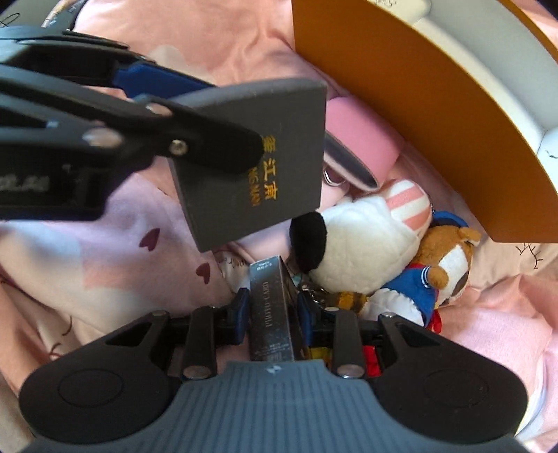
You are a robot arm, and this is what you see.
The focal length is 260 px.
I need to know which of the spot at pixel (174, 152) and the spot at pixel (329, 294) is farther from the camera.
spot at pixel (329, 294)
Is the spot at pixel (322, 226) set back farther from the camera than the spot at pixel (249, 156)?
Yes
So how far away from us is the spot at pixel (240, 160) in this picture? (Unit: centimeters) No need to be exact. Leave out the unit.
10
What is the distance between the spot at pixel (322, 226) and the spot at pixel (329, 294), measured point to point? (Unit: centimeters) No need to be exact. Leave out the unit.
5
